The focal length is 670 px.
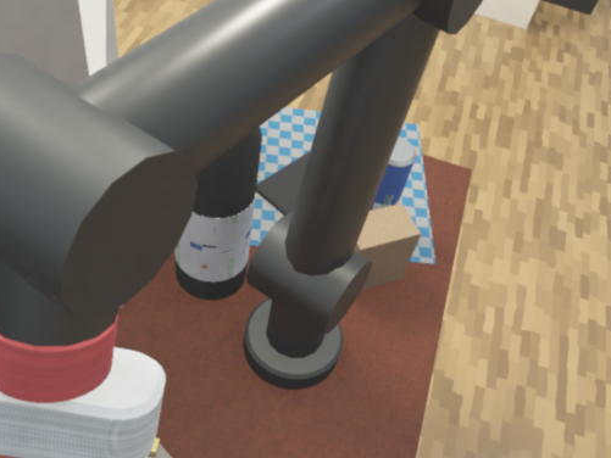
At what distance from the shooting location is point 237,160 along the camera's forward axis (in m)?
0.646

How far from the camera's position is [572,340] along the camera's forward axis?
162.1 cm

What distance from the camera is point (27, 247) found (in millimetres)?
275

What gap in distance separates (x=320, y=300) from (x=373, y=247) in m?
0.177

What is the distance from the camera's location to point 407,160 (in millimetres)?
828

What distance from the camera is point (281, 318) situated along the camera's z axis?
696 millimetres

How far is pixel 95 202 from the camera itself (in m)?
0.266

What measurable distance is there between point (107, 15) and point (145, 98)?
746 mm

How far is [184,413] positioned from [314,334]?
0.167 meters

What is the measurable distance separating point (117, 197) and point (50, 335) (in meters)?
0.089

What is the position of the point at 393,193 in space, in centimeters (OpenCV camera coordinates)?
(11.3, -4.6, 86.3)

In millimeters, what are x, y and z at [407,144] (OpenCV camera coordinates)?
(129, -106, 847)

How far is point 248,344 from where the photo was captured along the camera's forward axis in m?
0.749

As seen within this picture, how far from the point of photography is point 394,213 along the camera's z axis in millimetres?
820

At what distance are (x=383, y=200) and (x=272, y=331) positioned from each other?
0.821ft

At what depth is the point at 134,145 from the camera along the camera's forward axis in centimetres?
28.5

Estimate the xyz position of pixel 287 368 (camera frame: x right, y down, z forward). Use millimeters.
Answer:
(-20, 155, 733)
